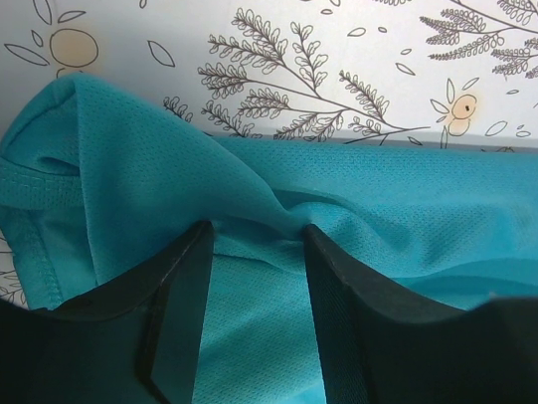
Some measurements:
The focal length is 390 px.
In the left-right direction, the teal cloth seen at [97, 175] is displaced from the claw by 47 millimeters left.
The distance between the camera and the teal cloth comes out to 116 millimeters.
